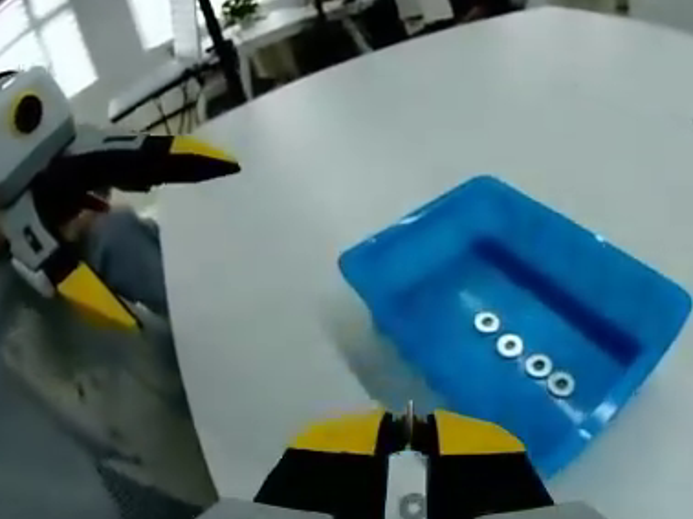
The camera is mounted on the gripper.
The surface at 204,178 sits 23.5 cm from the camera.
From where the picture was taken, the surface at 602,211 is about 26.1 cm away.
The scene depth at the surface at 506,318 is 22.3 cm.
Looking at the surface at 616,96 and the surface at 585,316, what sits nearer the lens is the surface at 585,316.
The distance from the camera to the surface at 499,292 is 23.9 cm.
The range from the camera to the surface at 226,70 is 89.7 cm.
